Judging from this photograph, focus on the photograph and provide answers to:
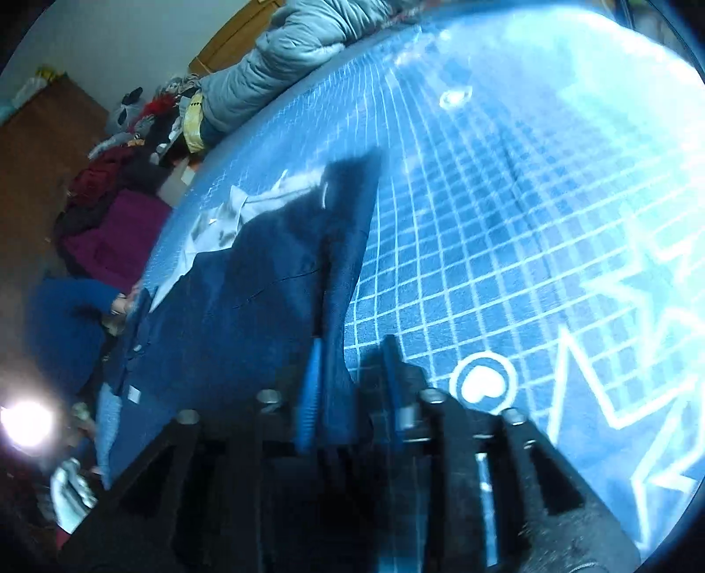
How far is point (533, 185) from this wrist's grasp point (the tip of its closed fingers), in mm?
147

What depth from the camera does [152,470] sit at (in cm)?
4.5

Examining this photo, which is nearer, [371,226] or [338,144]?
[371,226]

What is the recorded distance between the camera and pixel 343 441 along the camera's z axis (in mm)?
110

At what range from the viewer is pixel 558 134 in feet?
0.44

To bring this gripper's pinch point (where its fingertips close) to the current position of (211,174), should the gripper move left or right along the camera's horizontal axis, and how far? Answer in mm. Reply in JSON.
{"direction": "left", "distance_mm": 467}

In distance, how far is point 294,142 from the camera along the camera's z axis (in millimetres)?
432

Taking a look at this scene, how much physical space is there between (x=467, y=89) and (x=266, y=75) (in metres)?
0.97

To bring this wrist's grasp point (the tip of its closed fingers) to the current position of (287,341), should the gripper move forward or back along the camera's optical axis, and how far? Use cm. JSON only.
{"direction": "forward", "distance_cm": 3.9}

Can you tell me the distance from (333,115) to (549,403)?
18.50 inches

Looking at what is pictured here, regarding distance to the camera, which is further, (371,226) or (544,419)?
(371,226)

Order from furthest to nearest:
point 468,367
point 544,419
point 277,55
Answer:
1. point 277,55
2. point 468,367
3. point 544,419

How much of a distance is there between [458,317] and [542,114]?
0.19 metres

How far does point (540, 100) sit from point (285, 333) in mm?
285

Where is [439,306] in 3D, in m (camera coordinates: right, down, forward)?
(0.047, 0.013, 0.134)

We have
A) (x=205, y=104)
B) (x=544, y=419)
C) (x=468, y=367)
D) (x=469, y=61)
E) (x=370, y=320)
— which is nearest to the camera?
(x=544, y=419)

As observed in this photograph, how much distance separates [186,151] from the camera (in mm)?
1182

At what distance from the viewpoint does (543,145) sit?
139 millimetres

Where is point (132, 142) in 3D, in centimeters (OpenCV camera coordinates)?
(-125.7, -81.2, 106.4)

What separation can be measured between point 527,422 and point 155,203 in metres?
1.59

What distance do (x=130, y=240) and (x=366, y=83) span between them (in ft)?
3.94

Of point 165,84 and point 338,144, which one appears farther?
point 165,84

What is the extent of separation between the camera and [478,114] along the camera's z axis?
19.4cm

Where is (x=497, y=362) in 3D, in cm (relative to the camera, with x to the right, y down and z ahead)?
(6.6, 3.6, 10.5)

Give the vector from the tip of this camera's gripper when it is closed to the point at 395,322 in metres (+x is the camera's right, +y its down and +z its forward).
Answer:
(0.024, -0.015, 0.014)

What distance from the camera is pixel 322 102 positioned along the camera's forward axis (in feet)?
1.57

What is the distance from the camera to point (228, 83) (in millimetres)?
909
